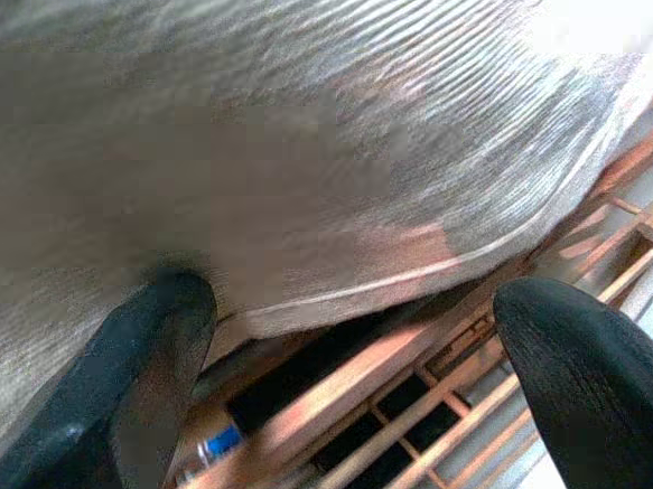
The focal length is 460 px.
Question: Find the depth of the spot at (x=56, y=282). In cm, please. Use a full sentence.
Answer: The spot at (x=56, y=282) is at a depth of 7.6 cm.

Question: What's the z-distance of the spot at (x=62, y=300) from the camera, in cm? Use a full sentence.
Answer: Looking through the camera, the spot at (x=62, y=300) is about 7.9 cm away.

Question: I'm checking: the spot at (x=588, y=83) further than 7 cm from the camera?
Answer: yes

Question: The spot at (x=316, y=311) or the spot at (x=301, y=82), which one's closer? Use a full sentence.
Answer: In the comparison between the spot at (x=301, y=82) and the spot at (x=316, y=311), the closer to the camera is the spot at (x=301, y=82).

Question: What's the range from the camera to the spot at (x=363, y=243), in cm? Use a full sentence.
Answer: The depth of the spot at (x=363, y=243) is 10.7 cm.

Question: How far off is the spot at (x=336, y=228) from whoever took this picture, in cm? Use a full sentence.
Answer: From where the picture was taken, the spot at (x=336, y=228) is about 9.9 cm away.

